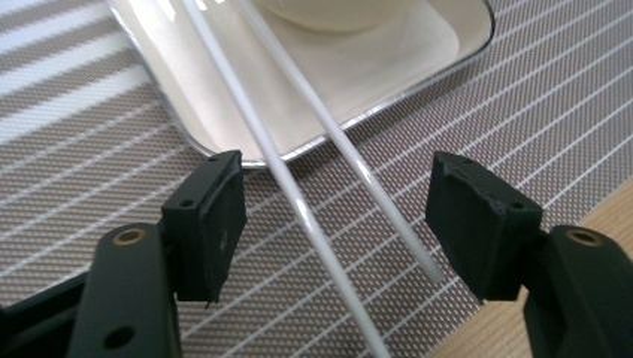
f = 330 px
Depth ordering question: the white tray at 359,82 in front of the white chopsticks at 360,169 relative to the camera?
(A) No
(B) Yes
(A)
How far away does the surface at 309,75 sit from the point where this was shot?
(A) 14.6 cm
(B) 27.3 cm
(A)
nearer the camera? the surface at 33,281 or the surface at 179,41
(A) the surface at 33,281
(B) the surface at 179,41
(A)
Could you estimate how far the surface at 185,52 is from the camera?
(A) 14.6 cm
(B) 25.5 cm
(A)
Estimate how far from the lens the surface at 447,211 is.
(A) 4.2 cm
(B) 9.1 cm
(B)
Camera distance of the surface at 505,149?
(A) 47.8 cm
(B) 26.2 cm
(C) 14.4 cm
(C)
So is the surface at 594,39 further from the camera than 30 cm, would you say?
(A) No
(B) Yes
(A)
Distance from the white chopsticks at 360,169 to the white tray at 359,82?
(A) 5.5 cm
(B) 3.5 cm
(A)
